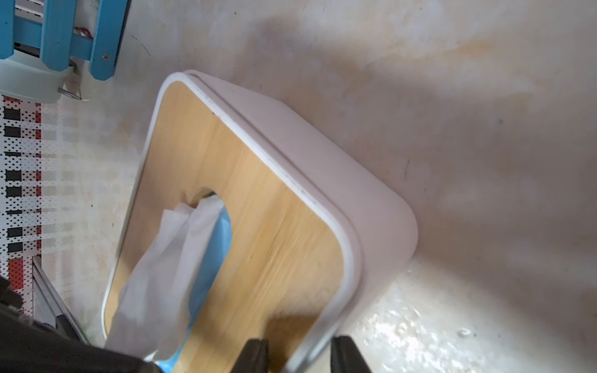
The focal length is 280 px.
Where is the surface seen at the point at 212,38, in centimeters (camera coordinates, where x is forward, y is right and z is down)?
(21.3, -6.4, -10.3)

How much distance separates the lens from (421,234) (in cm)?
12.6

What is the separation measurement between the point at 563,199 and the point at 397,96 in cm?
7.2

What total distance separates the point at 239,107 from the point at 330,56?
0.217 ft

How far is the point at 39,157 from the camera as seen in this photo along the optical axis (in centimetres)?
59.5

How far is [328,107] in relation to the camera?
0.15 m

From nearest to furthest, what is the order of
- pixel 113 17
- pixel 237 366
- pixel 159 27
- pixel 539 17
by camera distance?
pixel 237 366
pixel 539 17
pixel 159 27
pixel 113 17

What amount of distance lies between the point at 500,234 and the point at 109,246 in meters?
0.39

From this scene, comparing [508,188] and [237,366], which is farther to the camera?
[508,188]

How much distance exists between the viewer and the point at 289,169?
0.09 meters

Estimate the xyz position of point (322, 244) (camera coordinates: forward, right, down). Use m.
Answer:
(0.083, 0.007, 0.016)

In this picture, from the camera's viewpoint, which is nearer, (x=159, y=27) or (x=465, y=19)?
(x=465, y=19)

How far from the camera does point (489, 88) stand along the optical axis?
0.367 feet

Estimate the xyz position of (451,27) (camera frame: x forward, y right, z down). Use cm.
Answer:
(12.0, 6.3, -6.1)

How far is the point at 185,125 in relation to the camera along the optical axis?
124 mm

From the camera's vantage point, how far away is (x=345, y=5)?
0.15 meters

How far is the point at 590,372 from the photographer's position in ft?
0.31

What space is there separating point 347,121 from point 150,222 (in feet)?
0.37

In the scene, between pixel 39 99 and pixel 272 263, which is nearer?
pixel 272 263

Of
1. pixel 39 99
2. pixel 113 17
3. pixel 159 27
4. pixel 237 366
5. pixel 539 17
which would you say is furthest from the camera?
pixel 39 99

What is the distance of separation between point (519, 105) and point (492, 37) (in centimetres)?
2.7

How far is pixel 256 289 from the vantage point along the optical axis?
0.10 meters

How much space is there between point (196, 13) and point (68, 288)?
1.546 feet
